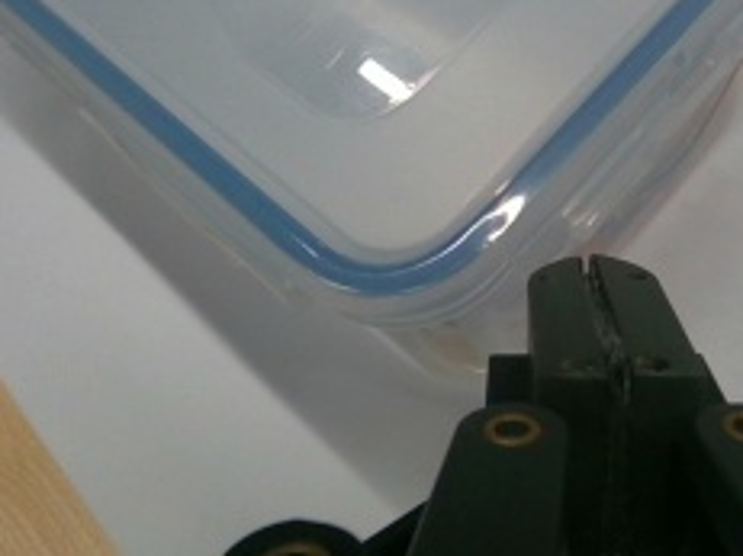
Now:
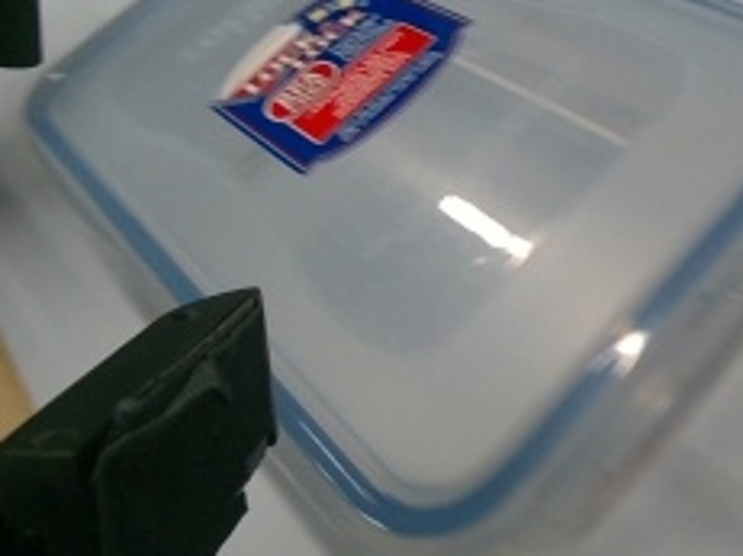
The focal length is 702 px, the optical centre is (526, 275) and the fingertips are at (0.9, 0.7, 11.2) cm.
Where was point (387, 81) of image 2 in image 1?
out of view
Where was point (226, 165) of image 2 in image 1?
out of view
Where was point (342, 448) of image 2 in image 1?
[289, 211]
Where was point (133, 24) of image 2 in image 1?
out of view
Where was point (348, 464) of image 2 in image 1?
[297, 226]
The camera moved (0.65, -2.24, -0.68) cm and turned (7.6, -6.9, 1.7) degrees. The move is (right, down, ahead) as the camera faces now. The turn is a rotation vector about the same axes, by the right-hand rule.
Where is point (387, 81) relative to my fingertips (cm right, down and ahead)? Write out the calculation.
Same point in image 1: out of view, so can't triangulate
Depth ≈ 15.7 cm
Right of the camera = (x − centre x) × depth / focal length = (387 − 526) × 15.7 / 702 = -3.1 cm
Down from the camera = (y − centre y) × depth / focal length = (81 − 275) × 15.7 / 702 = -4.3 cm
From the fingertips = (right, down, depth) − fingertips = (-3.1, -4.3, 15.7) − (0.9, 0.7, 11.2) = (-4.0, -5.0, 4.5) cm
Between the fingers? no
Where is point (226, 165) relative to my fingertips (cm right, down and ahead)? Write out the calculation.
Same point in image 1: out of view, so can't triangulate
Depth ≈ 15.7 cm
Right of the camera = (x − centre x) × depth / focal length = (226 − 526) × 15.7 / 702 = -6.7 cm
Down from the camera = (y − centre y) × depth / focal length = (165 − 275) × 15.7 / 702 = -2.5 cm
From the fingertips = (right, down, depth) − fingertips = (-6.7, -2.5, 15.7) − (0.9, 0.7, 11.2) = (-7.6, -3.2, 4.5) cm
Between the fingers? no
